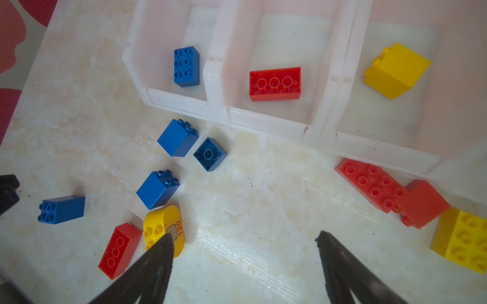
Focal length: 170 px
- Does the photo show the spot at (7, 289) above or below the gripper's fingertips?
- Below
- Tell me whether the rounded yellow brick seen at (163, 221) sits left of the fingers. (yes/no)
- Yes
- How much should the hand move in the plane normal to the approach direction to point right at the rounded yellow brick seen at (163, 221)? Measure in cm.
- Left by 10.6 centimeters / down by 8.9 centimeters
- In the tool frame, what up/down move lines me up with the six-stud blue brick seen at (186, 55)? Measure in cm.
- Up by 9.0 centimeters
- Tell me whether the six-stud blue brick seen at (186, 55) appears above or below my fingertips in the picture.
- Above
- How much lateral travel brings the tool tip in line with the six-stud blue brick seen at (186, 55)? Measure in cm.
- Left by 8.5 centimeters
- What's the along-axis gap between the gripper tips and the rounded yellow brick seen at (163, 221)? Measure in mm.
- 94 millimeters
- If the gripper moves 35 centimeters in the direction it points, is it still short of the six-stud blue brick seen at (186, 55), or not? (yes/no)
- No
